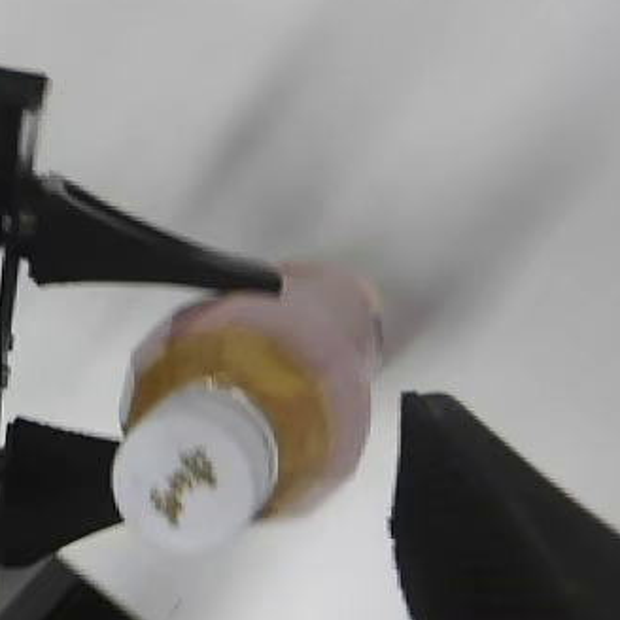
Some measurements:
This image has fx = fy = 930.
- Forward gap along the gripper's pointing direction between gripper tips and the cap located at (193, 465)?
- about 53 millimeters
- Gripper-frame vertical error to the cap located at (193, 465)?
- 39 millimeters down
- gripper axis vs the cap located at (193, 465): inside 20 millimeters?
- nope
